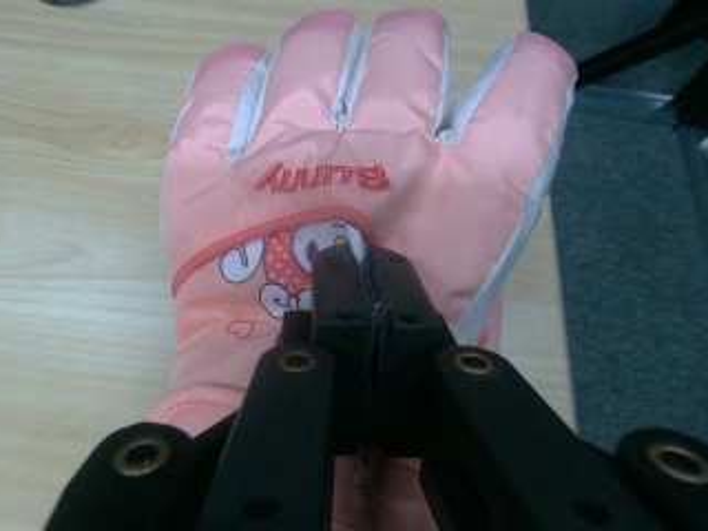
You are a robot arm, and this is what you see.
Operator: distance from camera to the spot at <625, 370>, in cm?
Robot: 84.5 centimetres
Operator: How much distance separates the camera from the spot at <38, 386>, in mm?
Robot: 154 millimetres
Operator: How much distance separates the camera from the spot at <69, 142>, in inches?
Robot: 7.9 inches
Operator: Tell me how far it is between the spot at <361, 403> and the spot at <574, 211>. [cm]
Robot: 100.5 centimetres
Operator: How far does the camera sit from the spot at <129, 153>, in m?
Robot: 0.202 metres
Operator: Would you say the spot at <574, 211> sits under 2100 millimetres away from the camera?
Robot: yep
